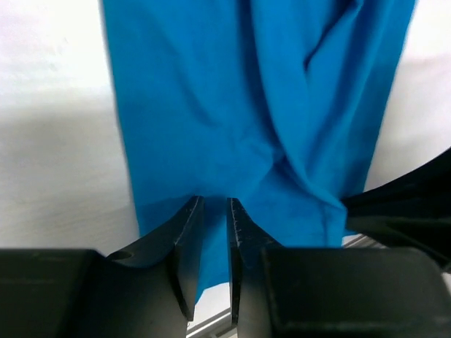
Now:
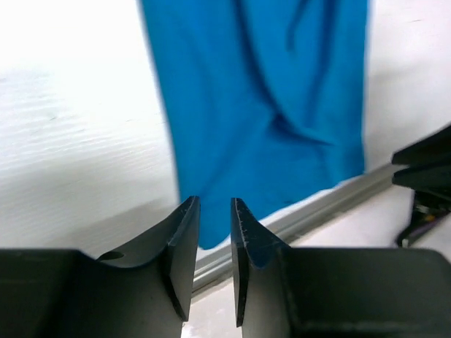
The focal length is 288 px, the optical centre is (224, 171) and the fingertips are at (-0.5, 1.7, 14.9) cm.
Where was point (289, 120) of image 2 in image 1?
[293, 167]
